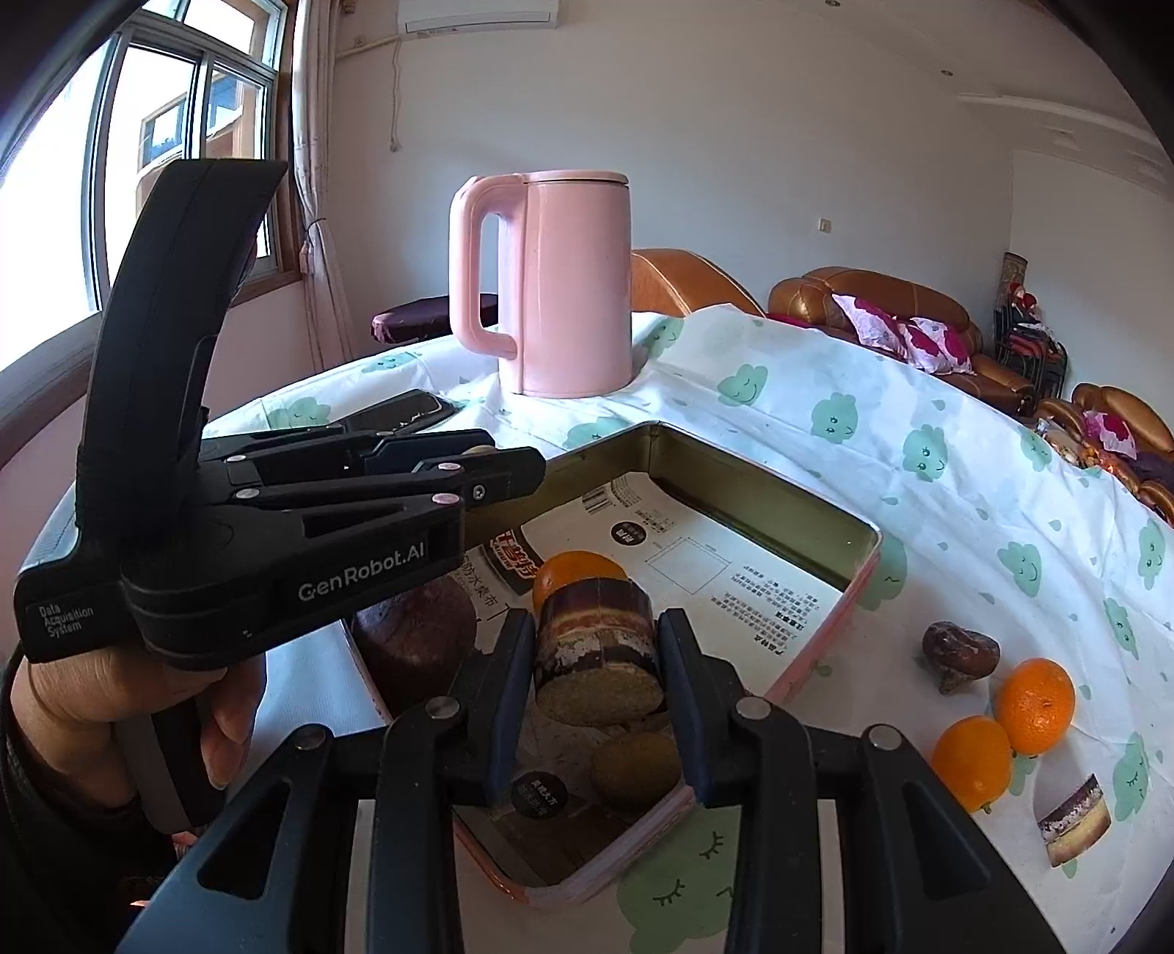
Which side of the dark brown wrinkled fruit at pixel (960, 654) needs a block so the brown layered cake roll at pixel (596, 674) can't slide sideways into it, left or right, from the camera's view? -> left
Which way would a fan aimed from the pink kettle at the dark brown wrinkled fruit at pixel (960, 654) push the air, left or right as seen by the camera? -> right
If this image were a map with north pointing down, which of the brown layered cake roll or the pink kettle would lie further north? -> the brown layered cake roll
In a y-up frame laid over the photo, is the y component of the offset vector from the dark brown wrinkled fruit at pixel (960, 654) toward the pink kettle positive or negative? -> positive
